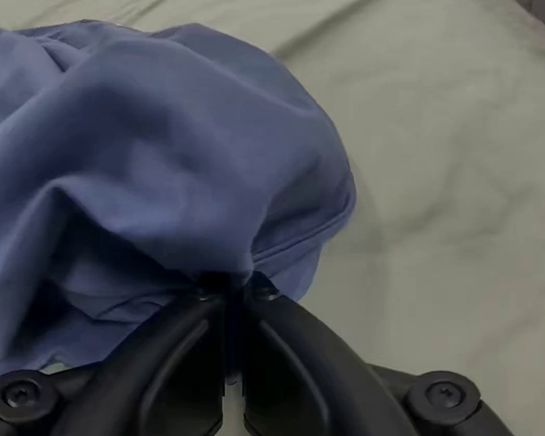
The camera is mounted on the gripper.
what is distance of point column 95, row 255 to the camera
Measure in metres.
0.094 metres.
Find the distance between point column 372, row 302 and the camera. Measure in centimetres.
That's 12.2 centimetres.
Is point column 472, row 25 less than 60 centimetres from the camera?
Yes.
